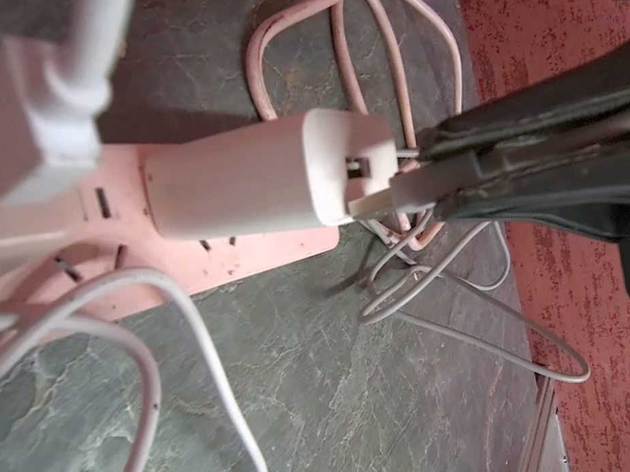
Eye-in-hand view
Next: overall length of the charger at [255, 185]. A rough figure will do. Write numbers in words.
three inches
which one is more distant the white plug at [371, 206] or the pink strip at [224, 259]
the pink strip
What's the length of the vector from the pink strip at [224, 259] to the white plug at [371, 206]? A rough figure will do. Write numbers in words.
three inches
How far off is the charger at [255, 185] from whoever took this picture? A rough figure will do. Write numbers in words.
four inches
